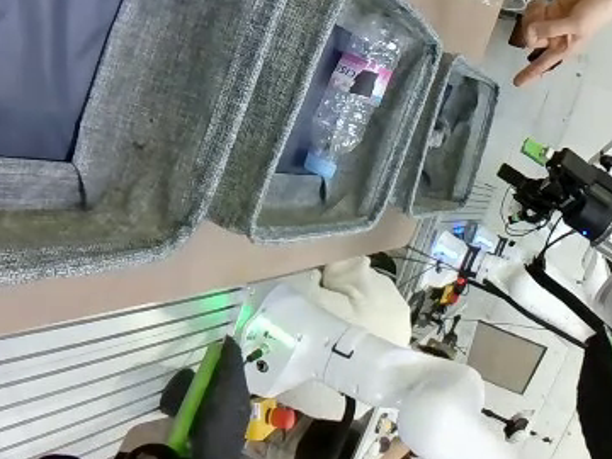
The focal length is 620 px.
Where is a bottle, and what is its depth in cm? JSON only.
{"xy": [362, 73], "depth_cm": 58.0}
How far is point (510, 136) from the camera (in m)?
3.710
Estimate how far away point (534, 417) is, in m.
3.482
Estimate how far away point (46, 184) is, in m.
0.325
